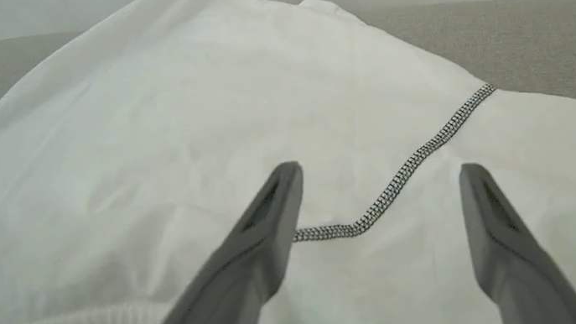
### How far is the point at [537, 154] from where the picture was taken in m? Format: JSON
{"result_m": 0.182}

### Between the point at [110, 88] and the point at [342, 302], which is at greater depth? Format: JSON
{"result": "point at [110, 88]"}

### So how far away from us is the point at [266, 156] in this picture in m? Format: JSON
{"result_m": 0.242}

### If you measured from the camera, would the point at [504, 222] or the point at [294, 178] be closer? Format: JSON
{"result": "point at [504, 222]"}

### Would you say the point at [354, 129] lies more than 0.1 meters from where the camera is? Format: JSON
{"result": true}

